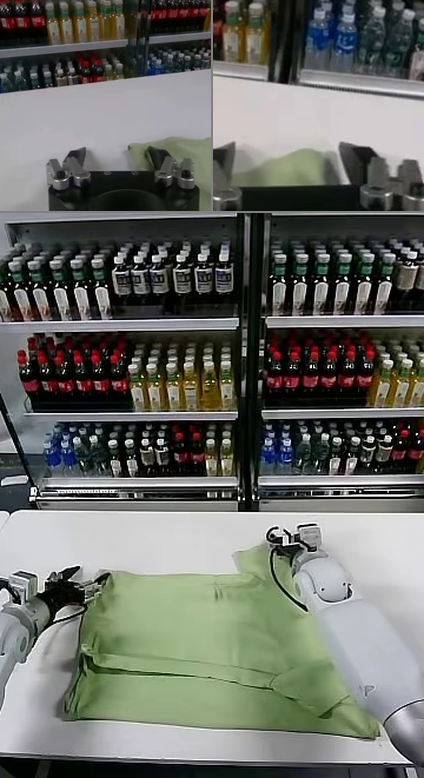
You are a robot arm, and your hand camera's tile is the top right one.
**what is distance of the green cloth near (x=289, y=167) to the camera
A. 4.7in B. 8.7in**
B.

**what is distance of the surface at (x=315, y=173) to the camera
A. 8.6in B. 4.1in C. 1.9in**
A.

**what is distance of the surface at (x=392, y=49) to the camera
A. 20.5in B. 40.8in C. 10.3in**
B.

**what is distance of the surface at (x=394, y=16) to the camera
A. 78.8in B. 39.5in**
B.

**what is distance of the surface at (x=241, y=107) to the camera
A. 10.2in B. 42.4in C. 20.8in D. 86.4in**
A.

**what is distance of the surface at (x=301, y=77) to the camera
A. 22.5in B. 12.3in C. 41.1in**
C.

